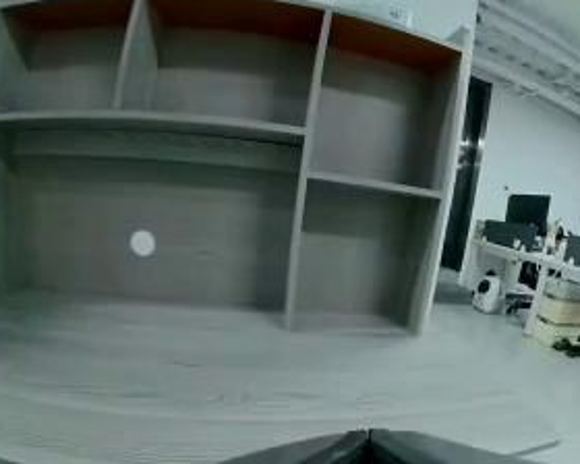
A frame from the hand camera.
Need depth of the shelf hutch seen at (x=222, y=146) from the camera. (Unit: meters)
0.600 meters

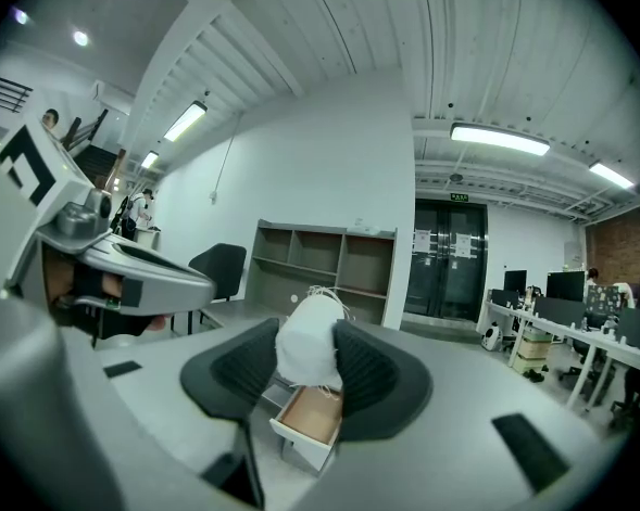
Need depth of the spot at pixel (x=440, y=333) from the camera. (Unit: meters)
2.460 meters

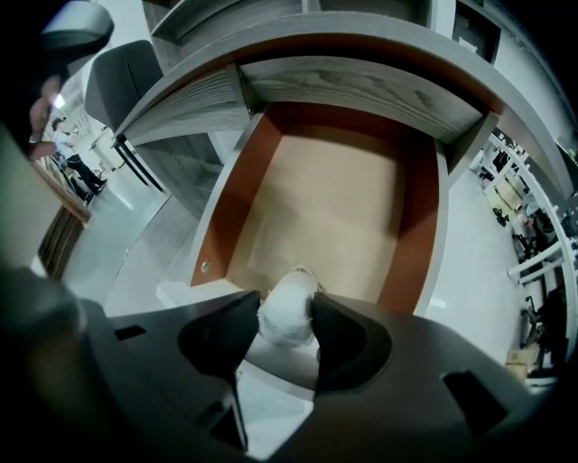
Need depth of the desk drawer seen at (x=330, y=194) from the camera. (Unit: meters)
0.147 meters

